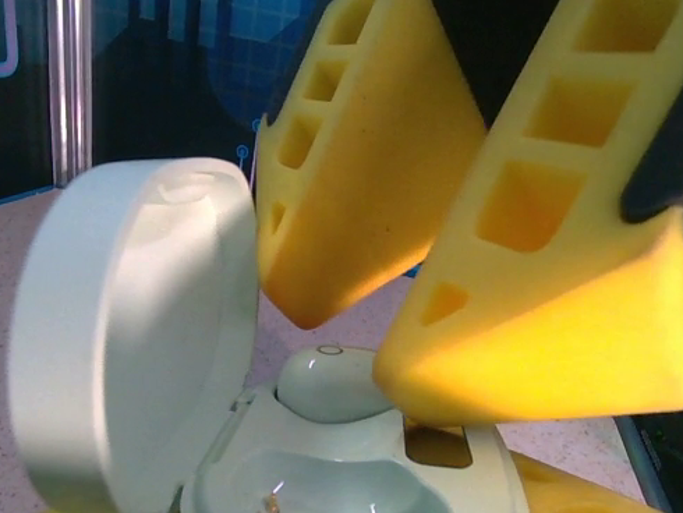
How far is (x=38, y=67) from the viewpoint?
0.724m

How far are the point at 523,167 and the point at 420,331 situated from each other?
0.022m

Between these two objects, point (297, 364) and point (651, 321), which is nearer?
point (651, 321)

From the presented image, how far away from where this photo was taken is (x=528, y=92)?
0.063 metres

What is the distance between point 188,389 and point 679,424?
0.436 meters

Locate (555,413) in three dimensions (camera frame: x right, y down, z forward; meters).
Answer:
(0.027, 0.020, 0.066)

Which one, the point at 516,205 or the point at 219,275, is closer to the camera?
the point at 516,205

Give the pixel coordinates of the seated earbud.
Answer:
(329, 382)

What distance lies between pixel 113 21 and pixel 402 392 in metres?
0.809

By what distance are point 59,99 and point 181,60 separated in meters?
0.181

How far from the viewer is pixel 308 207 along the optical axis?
0.301 feet

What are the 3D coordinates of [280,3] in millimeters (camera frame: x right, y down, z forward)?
(-75, -311, 683)

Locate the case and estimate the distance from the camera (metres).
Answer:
(351, 508), 0.060 metres

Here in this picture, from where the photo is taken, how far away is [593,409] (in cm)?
6.5

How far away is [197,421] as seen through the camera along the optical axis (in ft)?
0.243

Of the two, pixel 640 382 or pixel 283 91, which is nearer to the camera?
pixel 640 382

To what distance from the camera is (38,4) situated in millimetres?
702

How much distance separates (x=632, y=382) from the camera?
60mm

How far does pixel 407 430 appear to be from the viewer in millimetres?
72
